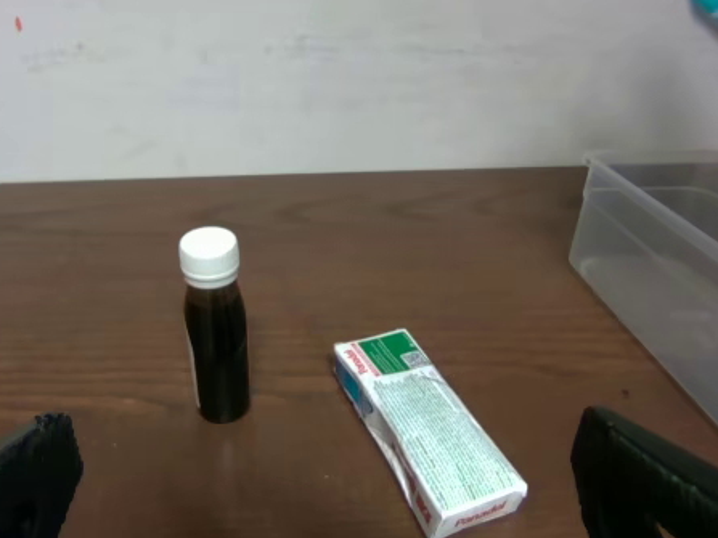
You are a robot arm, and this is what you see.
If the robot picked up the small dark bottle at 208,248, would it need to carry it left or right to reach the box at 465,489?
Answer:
right
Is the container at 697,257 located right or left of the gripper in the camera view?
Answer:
right
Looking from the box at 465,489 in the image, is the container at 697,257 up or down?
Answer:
up
